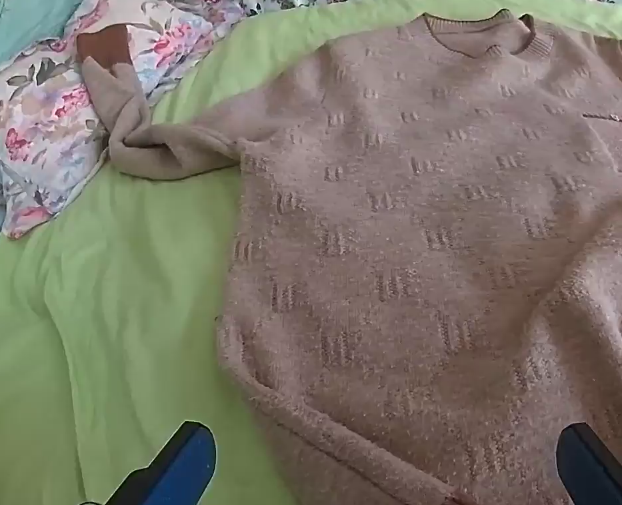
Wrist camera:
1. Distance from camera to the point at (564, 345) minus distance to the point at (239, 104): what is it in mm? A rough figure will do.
approximately -268 millimetres
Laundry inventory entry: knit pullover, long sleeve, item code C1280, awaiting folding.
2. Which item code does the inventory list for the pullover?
C1280
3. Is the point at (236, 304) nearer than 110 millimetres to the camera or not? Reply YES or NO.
NO
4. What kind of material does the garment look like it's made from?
Fuzzy knitted yarn, perhaps wool
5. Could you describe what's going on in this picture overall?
A brownish-beige long-sleeved sweater is spread out over a green sheet, with one sleeve bent and its cuff resting on floral fabric at the upper left. The lower part of the sweater is folded and rumpled. Two dark gripper tips with blue on them poke in from the bottom of the view.
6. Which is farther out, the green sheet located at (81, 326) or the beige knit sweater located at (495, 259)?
the green sheet
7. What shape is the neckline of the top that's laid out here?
Round, like a crew neck
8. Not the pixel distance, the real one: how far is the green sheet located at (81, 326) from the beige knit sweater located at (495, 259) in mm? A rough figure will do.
approximately 306 millimetres
